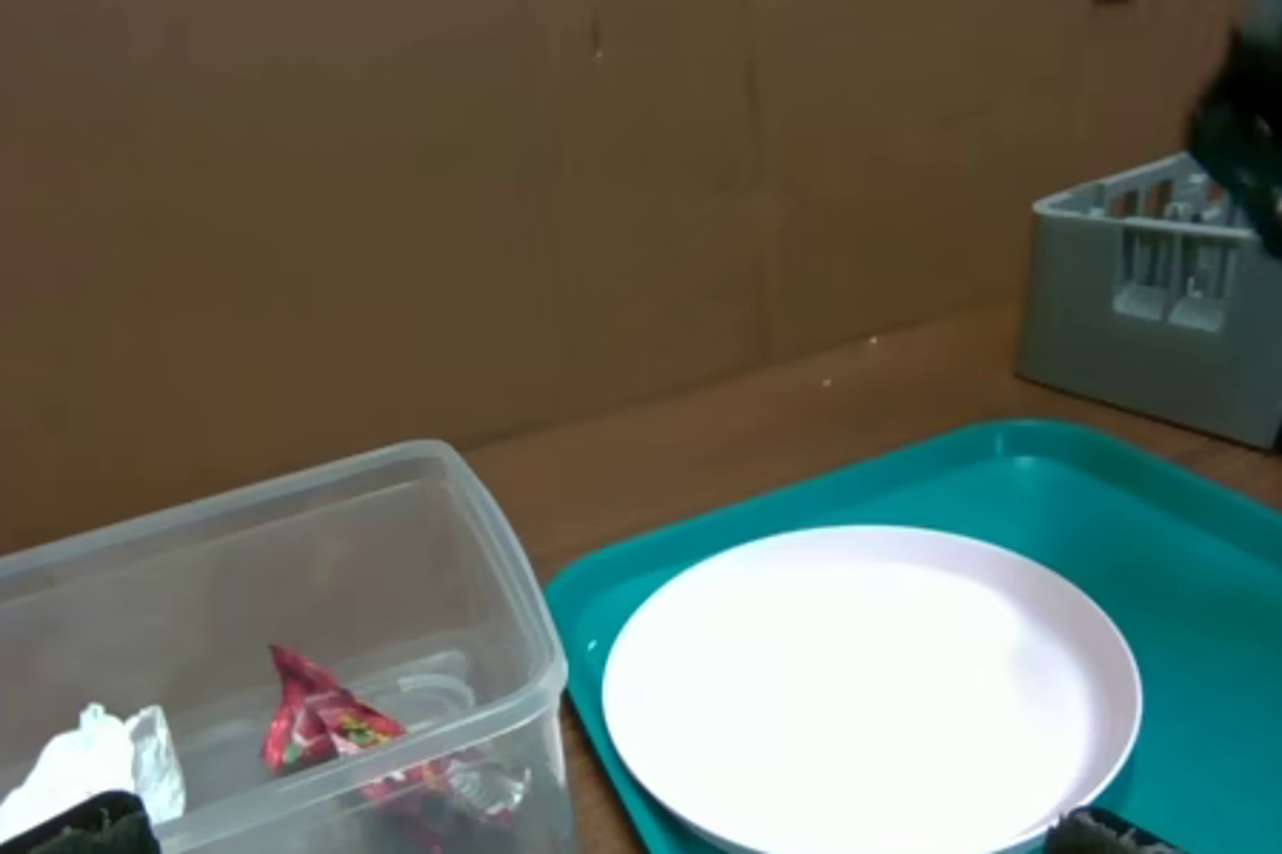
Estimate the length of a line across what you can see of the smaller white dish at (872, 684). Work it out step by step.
Real size ≈ 18.1 cm
Opposite edges: (603, 705), (1140, 705)
Apparent size = 1140 − 603 = 537 px
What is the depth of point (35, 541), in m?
0.576
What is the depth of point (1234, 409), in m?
0.480
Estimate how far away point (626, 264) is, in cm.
60.5
